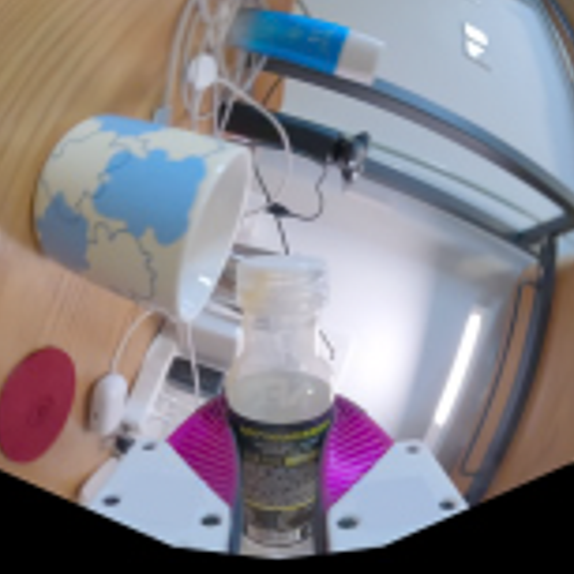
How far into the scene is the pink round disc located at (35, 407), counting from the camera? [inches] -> 5.7 inches
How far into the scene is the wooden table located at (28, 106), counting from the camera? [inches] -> 3.2 inches
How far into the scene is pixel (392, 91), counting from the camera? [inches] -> 11.1 inches
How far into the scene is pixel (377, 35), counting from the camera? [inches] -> 21.1 inches
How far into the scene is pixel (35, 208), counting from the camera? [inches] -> 4.2 inches
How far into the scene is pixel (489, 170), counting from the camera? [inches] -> 20.6 inches
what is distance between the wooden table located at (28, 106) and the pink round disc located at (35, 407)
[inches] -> 6.5 inches
